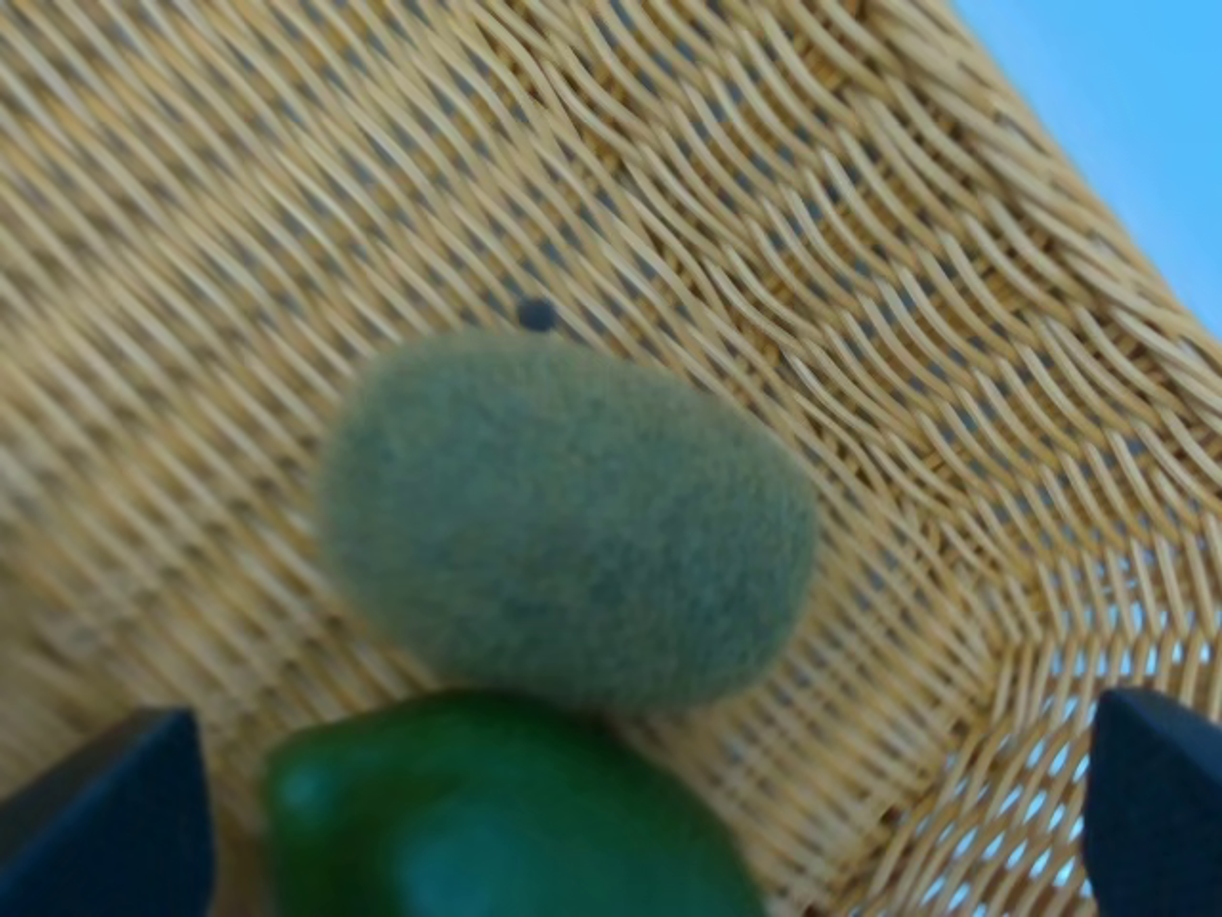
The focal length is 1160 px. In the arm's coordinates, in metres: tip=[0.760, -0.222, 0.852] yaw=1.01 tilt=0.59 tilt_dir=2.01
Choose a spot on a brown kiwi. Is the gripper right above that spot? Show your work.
Brown kiwi: at (575, 518)
Spot straight below the gripper: (518, 709)
Offset right in the image ~ 0.005 m
Offset up in the image ~ 0.027 m
Image right, in the arm's axes = (cos(yaw), sin(yaw)) = (cos(1.01), sin(1.01)) = (0.532, 0.847)
Image up, in the arm's axes = (-sin(yaw), cos(yaw)) = (-0.847, 0.532)
Move = offset right * image right + offset up * image up = 0.005 * (0.532, 0.847) + 0.027 * (-0.847, 0.532) = (-0.020, 0.019) m
Goal = tip + move = (0.760, -0.222) + (-0.020, 0.019) = (0.740, -0.203) m
Distance to move = sqrt((-0.020)**2 + 0.019**2) = 0.028 m
Lined up (within 0.02 m)? 0.028 >= 0.02, so no
